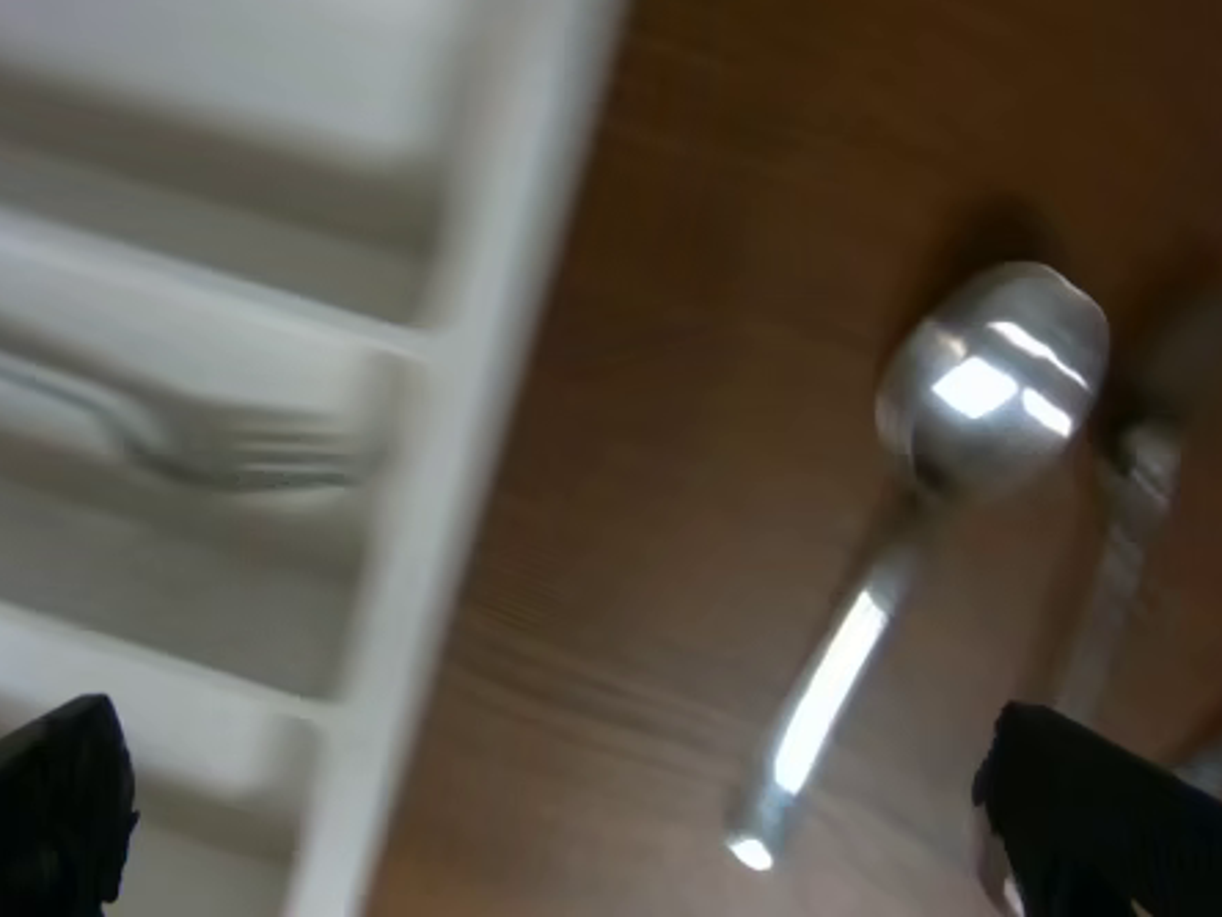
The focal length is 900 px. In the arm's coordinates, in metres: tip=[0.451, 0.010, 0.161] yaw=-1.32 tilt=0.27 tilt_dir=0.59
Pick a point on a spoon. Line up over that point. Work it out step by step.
Spoon: pixel (994, 370)
Going straight down, the gripper lands at: (612, 436)
Offset right in the picture: about 0.100 m
Offset up in the picture: about 0.023 m
Picture right, in the arm's axes = (cos(yaw), sin(yaw)) = (cos(-1.32), sin(-1.32)) = (0.248, -0.969)
Picture up, in the arm's axes = (-sin(yaw), cos(yaw)) = (0.969, 0.248)
Move = offset right * picture right + offset up * picture up = 0.100 * (0.248, -0.969) + 0.023 * (0.969, 0.248) = (0.047, -0.091) m
Target = tip + move = (0.451, 0.010) + (0.047, -0.091) = (0.498, -0.081) m
Length of the move = sqrt(0.047^2 + (-0.091)^2) = 0.102 m
Lined up before the move (within 0.02 m)? 0.102 >= 0.02, so no
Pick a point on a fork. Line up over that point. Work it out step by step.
Fork: pixel (224, 447)
Going straight down, the gripper lands at: (612, 436)
Offset right in the picture: about -0.118 m
Offset up in the picture: about -0.007 m
Picture right, in the arm's axes = (cos(yaw), sin(yaw)) = (cos(-1.32), sin(-1.32)) = (0.248, -0.969)
Picture up, in the arm's axes = (-sin(yaw), cos(yaw)) = (0.969, 0.248)
Move = offset right * picture right + offset up * picture up = -0.118 * (0.248, -0.969) + (-0.007) * (0.969, 0.248) = (-0.036, 0.113) m
Target = tip + move = (0.451, 0.010) + (-0.036, 0.113) = (0.415, 0.123) m
Length of the move = sqrt((-0.036)^2 + 0.113^2) = 0.119 m
Lined up before the move (within 0.02 m)? 0.119 >= 0.02, so no
